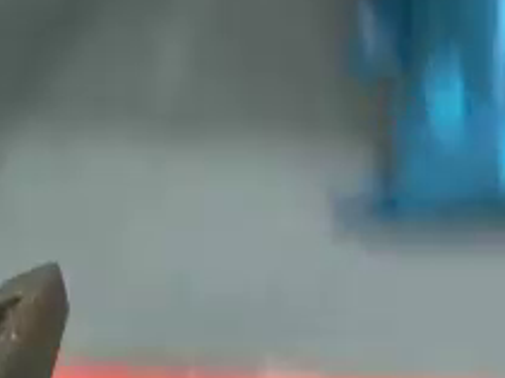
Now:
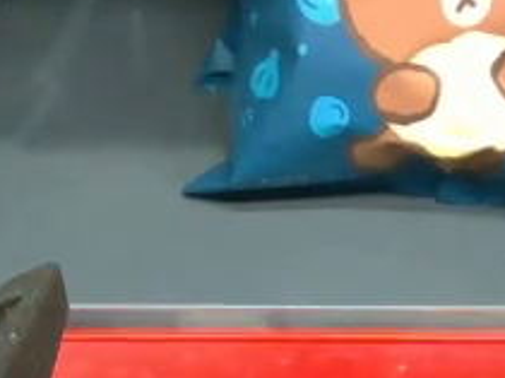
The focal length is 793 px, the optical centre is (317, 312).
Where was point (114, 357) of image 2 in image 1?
out of view
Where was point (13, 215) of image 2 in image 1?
[144, 231]
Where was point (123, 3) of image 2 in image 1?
out of view
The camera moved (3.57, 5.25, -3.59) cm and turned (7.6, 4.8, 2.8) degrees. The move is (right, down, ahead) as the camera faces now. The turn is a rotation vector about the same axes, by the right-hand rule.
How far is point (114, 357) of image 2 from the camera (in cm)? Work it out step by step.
Same point in image 1: out of view, so can't triangulate
Estimated depth: about 27.7 cm
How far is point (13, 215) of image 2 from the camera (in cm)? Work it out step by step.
Same point in image 1: (144, 231)
Lens distortion: small
With the camera's turn undone = (144, 231) rotated by (-7.6, -4.8, -2.8) degrees = (72, 346)
Disparity in y = 346 - 215 = 131 px
Pixels from centre = 346 - 312 = 34 px
Depth = (focal length * move down - pixels from centre * move ahead) / disparity = (793 * 5.25 - 34 * (-3.59)) / 131 = (4163.25 - (-122.06)) / 131 = 4285.31 / 131 = 32.7 cm
